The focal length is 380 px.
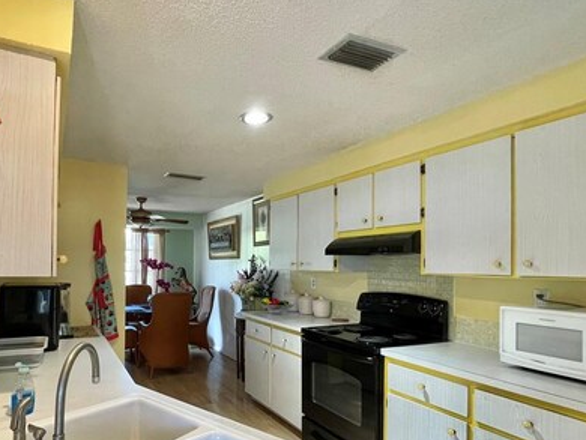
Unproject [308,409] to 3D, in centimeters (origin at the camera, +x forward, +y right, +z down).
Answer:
(260, 9, 135)

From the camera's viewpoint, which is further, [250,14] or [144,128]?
[144,128]

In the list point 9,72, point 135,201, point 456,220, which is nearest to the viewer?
point 9,72

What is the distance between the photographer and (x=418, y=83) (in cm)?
199

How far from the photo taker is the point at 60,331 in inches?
87.0

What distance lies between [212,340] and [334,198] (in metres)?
3.44

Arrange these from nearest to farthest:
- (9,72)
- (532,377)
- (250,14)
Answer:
(9,72) < (250,14) < (532,377)

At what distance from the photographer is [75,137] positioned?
2.51 meters

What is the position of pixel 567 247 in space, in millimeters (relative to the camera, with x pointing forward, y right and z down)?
(1824, 1132, 134)

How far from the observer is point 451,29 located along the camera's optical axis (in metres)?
1.57

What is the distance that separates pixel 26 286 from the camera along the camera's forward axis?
1859 mm

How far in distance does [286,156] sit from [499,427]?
2.23 m

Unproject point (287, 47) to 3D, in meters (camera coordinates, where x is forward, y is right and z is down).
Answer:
(1.60, -0.04, -0.67)

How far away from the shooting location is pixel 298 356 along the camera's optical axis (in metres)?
2.88

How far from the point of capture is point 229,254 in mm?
5255

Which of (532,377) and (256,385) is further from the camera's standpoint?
(256,385)

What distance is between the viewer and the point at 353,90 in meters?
2.03

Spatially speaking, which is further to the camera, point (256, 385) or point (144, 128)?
point (256, 385)

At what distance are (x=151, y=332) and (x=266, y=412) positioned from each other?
5.33 ft

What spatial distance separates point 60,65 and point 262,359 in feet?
9.19

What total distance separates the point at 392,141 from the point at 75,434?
242cm

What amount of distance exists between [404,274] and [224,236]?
311cm

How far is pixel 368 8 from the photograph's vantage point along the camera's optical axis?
1.40 metres
